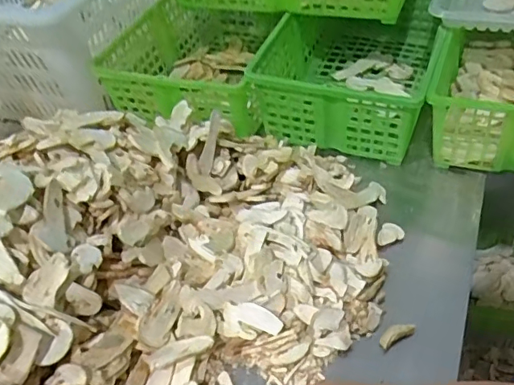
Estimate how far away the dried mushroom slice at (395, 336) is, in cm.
50.3
